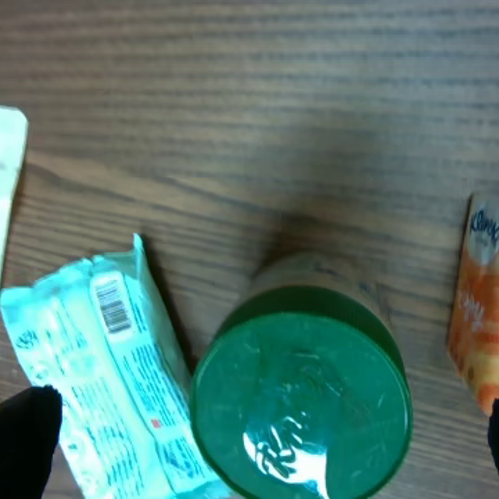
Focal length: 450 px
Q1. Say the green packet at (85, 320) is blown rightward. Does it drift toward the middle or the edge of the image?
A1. the middle

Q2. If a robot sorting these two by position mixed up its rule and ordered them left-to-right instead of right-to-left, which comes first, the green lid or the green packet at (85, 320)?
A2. the green packet

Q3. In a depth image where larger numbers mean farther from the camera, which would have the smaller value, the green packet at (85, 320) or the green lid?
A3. the green lid

